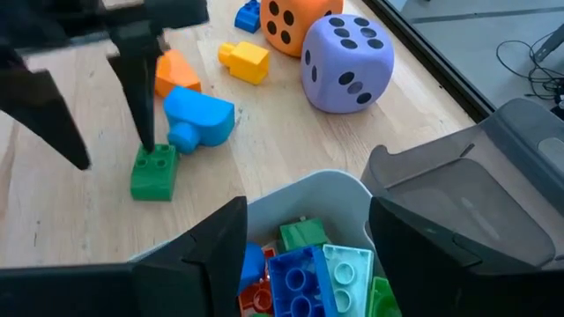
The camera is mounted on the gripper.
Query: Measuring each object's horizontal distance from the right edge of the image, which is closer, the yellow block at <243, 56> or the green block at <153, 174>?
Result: The yellow block
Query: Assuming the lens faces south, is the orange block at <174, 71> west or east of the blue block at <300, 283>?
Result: East
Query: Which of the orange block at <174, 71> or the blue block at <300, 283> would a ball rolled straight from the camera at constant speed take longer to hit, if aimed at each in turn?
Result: The orange block
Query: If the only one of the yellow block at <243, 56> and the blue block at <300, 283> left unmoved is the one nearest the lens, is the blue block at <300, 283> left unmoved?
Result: Yes
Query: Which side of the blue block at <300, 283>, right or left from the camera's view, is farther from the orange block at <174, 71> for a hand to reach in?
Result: Right
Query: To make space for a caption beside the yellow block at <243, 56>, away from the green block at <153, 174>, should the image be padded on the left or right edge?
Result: Right
